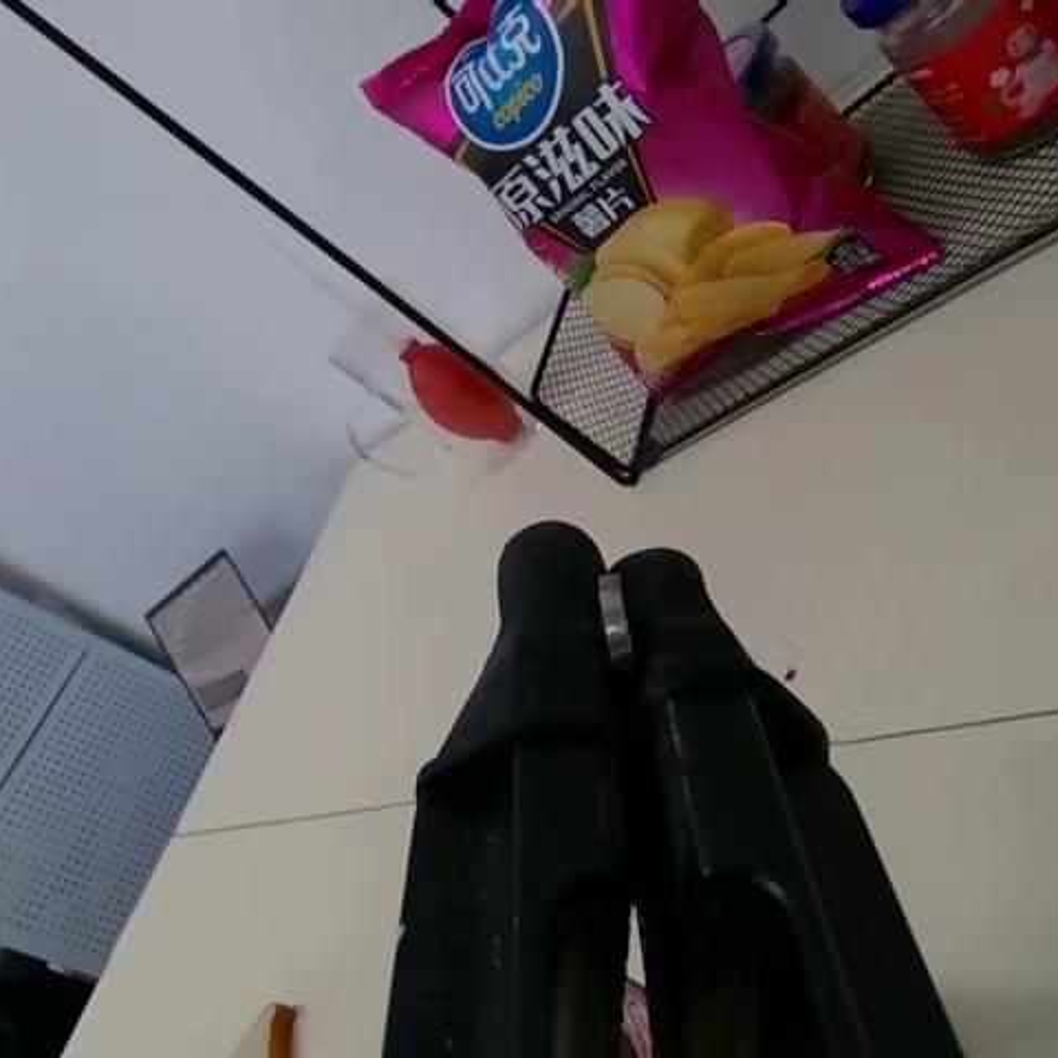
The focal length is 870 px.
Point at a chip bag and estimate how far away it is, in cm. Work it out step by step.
Position in the image: (695, 225)
Opposite edges: (553, 265), (735, 86)
Size in pixels = sqrt((735 - 553)**2 + (265 - 86)**2) = 255 px
True size ~ 9.4 cm
Distance from the camera = focal length * true size / size in pixels = 870 * 9.4 / 255 = 32.1 cm
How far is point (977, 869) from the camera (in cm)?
18.8
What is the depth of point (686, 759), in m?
0.07
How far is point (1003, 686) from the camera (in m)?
0.21
